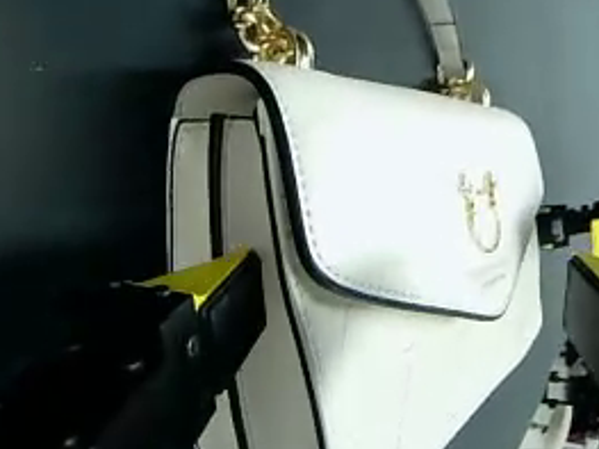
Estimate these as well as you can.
[request] how far point (92, 119) from the bag located at (370, 306)
[reply] 9.3 centimetres
[request] farther from camera: the bag located at (370, 306) or point (463, 183)?
[reply] Point (463, 183)
[request] Please compare point (37, 299) and point (174, 324) and say which is nearer to the camera.
[reply] Point (174, 324)
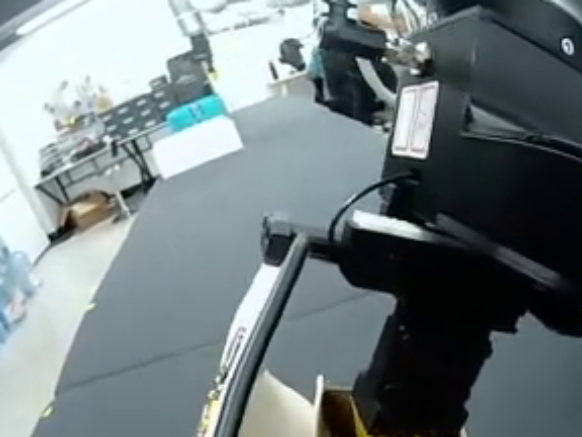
[request] how far point (93, 383) from point (366, 164)
[reply] 70.1 centimetres
[request] farther from camera: point (108, 168) or point (366, 164)?
[reply] Point (108, 168)
[request] Please compare point (93, 383) and point (114, 326) and say which is nearer to the camera.
[reply] Point (93, 383)
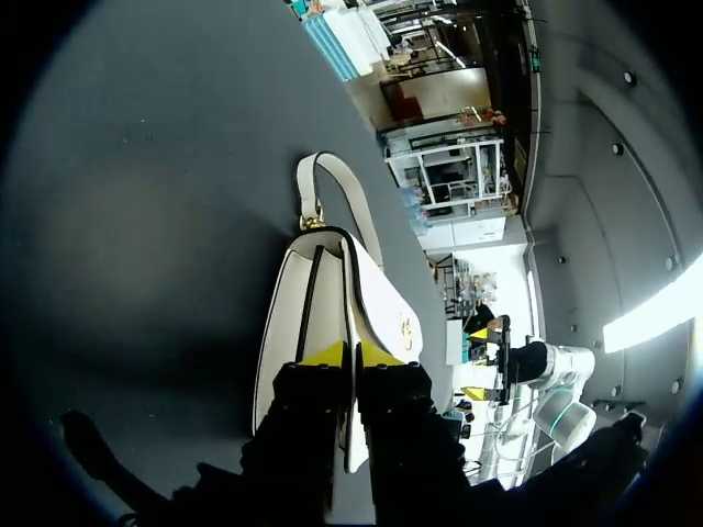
[request] how far point (187, 98) from the bag located at (320, 298)
[reply] 15.1 centimetres
[request] farther from camera: point (336, 251) or point (441, 96)?
[reply] Point (441, 96)
[request] Please compare point (477, 171) and point (190, 362) and say which is nearer to the camera.
[reply] Point (190, 362)
